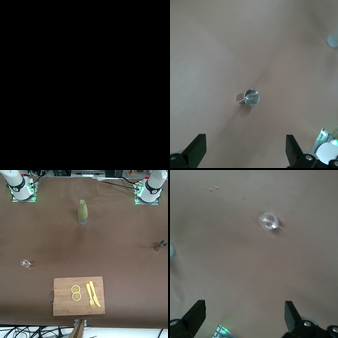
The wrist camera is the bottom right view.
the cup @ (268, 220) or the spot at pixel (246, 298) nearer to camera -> cup @ (268, 220)
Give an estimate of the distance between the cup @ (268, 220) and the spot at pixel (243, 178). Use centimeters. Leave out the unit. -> 16.8
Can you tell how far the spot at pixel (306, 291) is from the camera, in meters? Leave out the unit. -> 0.458
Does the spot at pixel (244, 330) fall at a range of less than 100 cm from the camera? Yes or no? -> yes
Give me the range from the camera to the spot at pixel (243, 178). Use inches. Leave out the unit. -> 18.1
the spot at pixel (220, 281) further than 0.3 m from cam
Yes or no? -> yes
